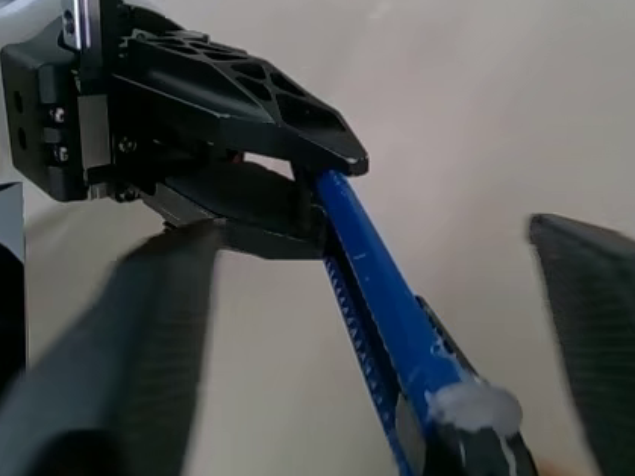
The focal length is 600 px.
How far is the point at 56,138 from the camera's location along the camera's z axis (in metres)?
0.145

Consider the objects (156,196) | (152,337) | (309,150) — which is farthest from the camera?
(156,196)

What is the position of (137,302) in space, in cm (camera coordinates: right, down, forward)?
(-2.2, 0.8, 7.3)

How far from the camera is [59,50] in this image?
0.144m

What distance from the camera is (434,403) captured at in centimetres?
7.3

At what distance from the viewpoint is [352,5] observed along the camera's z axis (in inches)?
10.90

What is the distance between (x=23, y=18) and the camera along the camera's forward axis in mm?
156

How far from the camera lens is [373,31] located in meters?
0.264

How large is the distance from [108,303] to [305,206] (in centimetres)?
6.2

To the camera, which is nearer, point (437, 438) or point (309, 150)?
point (437, 438)

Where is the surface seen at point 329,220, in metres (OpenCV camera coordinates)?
(0.002, -0.003, 0.116)

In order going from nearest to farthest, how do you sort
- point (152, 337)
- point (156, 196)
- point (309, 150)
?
point (152, 337)
point (309, 150)
point (156, 196)

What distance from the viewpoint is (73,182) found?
15.2cm

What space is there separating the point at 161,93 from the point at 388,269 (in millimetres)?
72

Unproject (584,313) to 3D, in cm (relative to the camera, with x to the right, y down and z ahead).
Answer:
(3.7, 1.0, 8.1)

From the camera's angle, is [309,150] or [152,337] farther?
[309,150]

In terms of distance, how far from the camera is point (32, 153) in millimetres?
151

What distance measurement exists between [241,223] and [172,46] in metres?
0.048

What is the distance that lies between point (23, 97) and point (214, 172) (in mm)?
49

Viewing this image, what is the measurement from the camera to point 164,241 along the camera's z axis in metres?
0.089

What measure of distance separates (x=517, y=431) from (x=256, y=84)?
0.089m

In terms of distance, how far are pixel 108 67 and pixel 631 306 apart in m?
0.127
